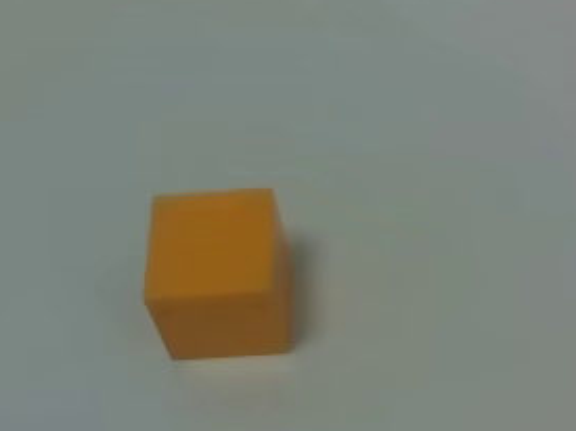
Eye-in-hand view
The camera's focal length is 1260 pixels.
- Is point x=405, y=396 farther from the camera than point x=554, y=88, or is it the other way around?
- Farther: point x=554, y=88
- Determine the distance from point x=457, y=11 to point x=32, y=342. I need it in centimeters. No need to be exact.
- About 20 centimeters.
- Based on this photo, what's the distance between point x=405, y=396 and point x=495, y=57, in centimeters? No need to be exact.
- About 14 centimeters, straight-line.
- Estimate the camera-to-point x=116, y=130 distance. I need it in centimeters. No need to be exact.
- Depth: 48 centimeters.
